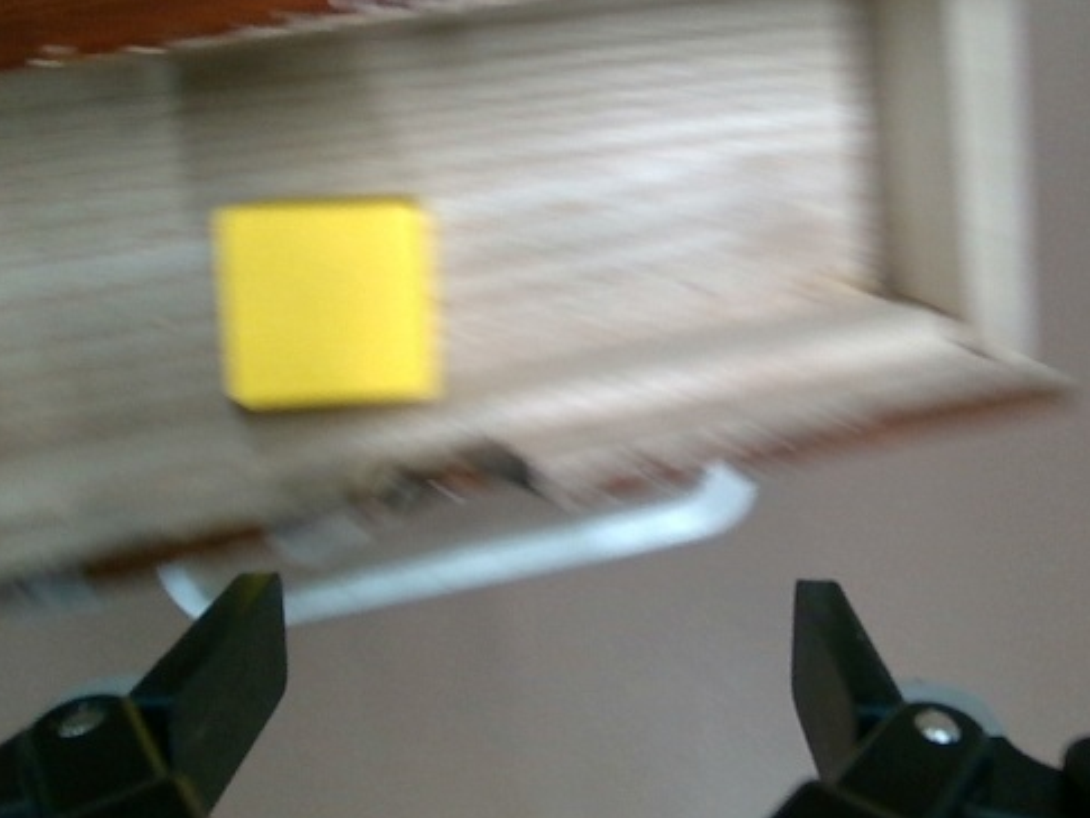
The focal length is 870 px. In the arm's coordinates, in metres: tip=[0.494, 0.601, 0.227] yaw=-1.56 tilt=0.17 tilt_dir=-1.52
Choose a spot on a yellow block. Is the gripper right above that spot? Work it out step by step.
Yellow block: pixel (321, 281)
Spot straight below the gripper: (508, 446)
Error right in the picture ≈ -0.045 m
Error up in the picture ≈ 0.056 m
Picture right, in the arm's axes = (cos(yaw), sin(yaw)) = (cos(-1.56), sin(-1.56)) = (0.011, -1.000)
Picture up, in the arm's axes = (-sin(yaw), cos(yaw)) = (1.000, 0.011)
Move = error right × picture right + error up × picture up = -0.045 × (0.011, -1.000) + 0.056 × (1.000, 0.011) = (0.056, 0.046) m
Target = tip + move = (0.494, 0.601) + (0.056, 0.046) = (0.550, 0.647) m
Length of the move = √(0.056² + 0.046²) = 0.072 m
Lined up (within 0.02 m)? 0.072 ≥ 0.02, so no
